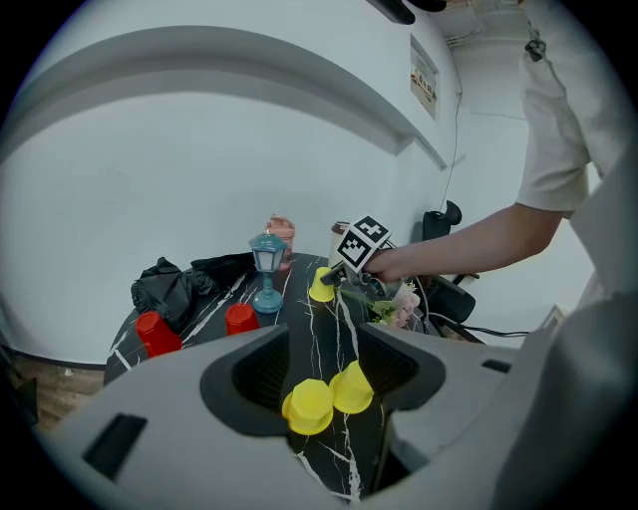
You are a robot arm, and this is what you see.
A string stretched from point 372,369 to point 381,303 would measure 0.313 m.
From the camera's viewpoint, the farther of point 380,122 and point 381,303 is point 380,122.
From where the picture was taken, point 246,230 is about 0.566 m away.
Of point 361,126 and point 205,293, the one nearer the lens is point 205,293.
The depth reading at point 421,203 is 1.048 m.
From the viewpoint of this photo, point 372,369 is 0.071 m away.
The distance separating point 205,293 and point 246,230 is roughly 0.310 m.
